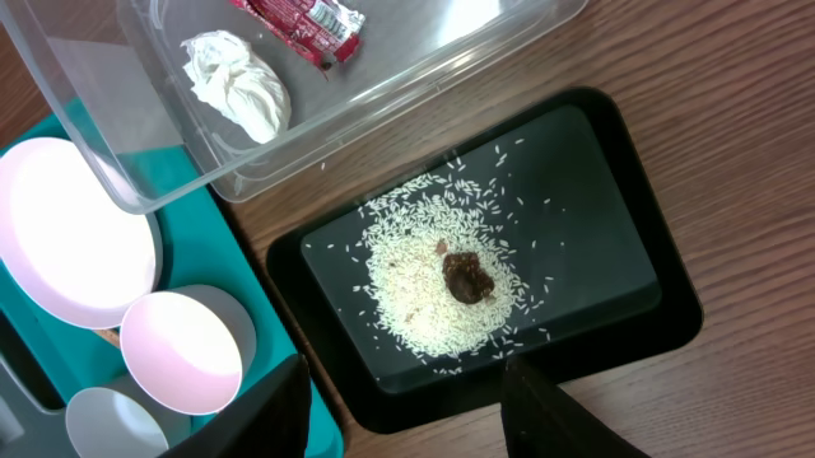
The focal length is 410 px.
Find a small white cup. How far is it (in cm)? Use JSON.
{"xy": [187, 336], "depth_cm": 39.0}
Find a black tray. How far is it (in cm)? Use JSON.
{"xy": [618, 316], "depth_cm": 31.4}
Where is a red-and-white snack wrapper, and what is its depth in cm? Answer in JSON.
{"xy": [315, 24], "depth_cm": 28.9}
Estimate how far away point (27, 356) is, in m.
0.445
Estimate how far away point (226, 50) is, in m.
0.282
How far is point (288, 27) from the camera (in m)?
0.288
